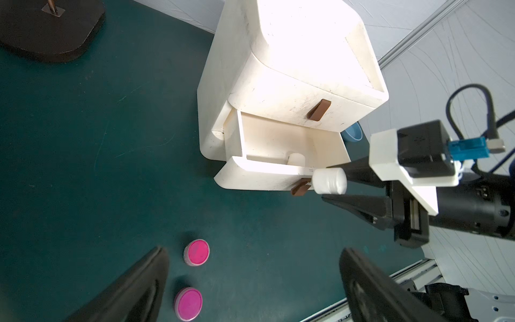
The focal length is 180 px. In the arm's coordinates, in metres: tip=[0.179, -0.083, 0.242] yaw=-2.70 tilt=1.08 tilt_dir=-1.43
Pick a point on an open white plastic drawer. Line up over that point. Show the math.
Open white plastic drawer: pixel (250, 178)
Spot straight below the gripper: (180, 267)
Error right in the picture ≈ 0.050 m
Error up in the picture ≈ 0.094 m
Picture right, in the arm's axes = (cos(yaw), sin(yaw)) = (cos(-2.70), sin(-2.70)) = (-0.904, -0.427)
Picture up, in the arm's axes = (-sin(yaw), cos(yaw)) = (0.427, -0.904)
Move = error right × picture right + error up × picture up = 0.050 × (-0.904, -0.427) + 0.094 × (0.427, -0.904) = (-0.005, -0.106) m
Goal = tip + move = (0.179, -0.083) + (-0.005, -0.106) = (0.174, -0.189) m
Distance to move = √((-0.005)² + (-0.106)²) = 0.106 m
Lined up before the move (within 0.02 m)? 0.106 ≥ 0.02, so no
